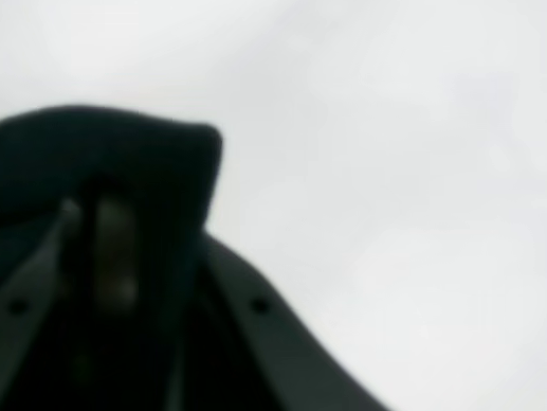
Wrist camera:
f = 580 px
Judging by eye, the spot at pixel (271, 129) is 57.6 cm from the camera.
The distance between the lens and the spot at pixel (495, 207) is 57.8 cm.
From the viewpoint of this photo, the spot at pixel (485, 180) is 56.8 cm away.
Judging by eye, the spot at pixel (401, 372) is 69.2 cm from the camera.
The range from the camera to the spot at pixel (505, 197) is 57.2 cm.
Measured from the camera, the spot at pixel (517, 180) is 56.4 cm away.
